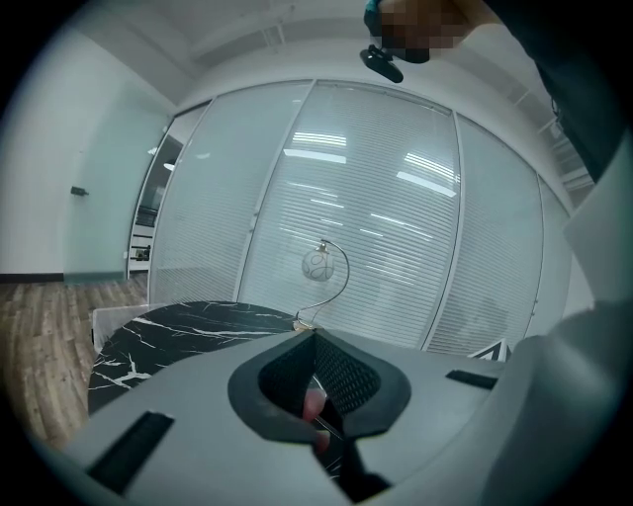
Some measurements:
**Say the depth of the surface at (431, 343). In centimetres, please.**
62.3

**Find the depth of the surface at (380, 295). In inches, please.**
27.6

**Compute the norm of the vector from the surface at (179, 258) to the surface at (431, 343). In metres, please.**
1.765

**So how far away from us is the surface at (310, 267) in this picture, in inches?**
21.6

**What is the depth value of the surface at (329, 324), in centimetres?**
73.7

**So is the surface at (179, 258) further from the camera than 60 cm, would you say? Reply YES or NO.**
YES

